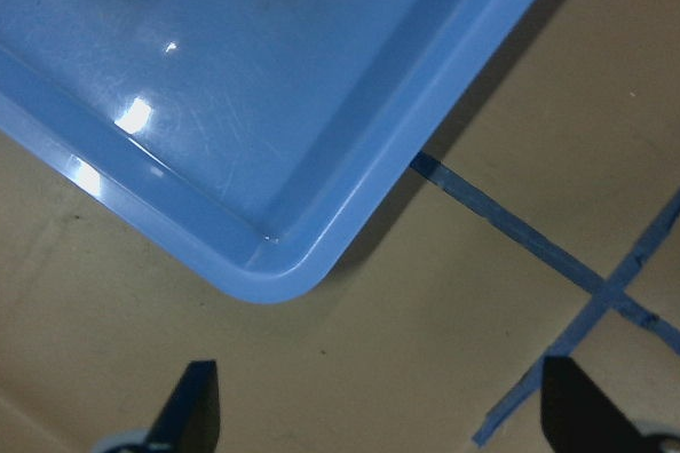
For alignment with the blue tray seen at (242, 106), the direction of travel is left.
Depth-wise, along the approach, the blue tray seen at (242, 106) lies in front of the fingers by 5 inches.
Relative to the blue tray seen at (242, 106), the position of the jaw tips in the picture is lower.
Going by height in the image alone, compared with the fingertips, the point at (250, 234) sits higher.
